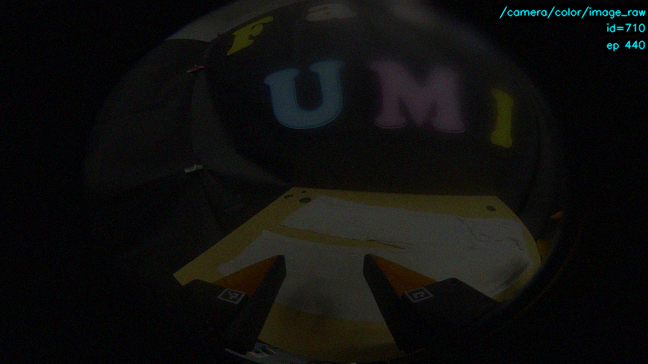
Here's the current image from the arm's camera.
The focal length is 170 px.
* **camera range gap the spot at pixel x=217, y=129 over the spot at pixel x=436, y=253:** 38 cm
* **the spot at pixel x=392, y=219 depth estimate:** 51 cm
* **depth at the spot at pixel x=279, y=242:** 45 cm
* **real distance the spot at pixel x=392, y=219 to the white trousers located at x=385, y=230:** 7 cm
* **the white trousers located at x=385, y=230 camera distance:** 46 cm
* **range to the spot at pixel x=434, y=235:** 39 cm
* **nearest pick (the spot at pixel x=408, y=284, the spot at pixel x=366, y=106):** the spot at pixel x=408, y=284
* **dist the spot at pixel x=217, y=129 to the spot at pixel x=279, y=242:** 74 cm
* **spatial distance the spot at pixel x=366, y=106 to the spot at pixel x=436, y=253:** 56 cm
